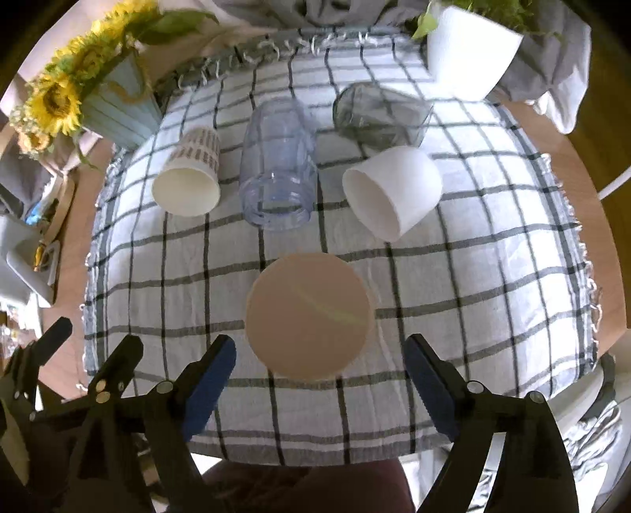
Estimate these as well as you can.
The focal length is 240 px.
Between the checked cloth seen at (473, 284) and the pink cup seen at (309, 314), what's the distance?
Around 17.3 cm
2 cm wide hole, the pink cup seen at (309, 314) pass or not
No
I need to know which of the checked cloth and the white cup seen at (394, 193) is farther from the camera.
The checked cloth
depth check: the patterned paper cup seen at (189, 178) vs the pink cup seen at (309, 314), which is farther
The patterned paper cup
